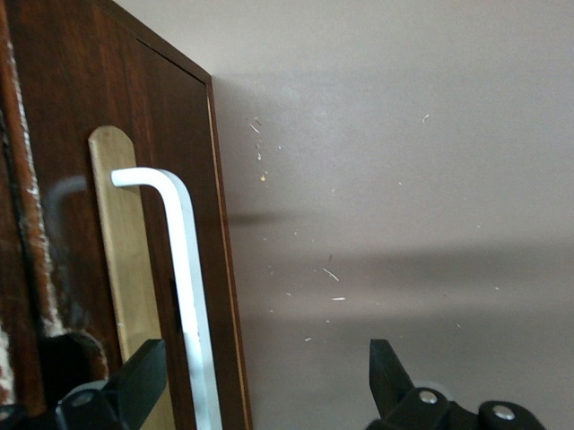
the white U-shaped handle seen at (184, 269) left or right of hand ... left
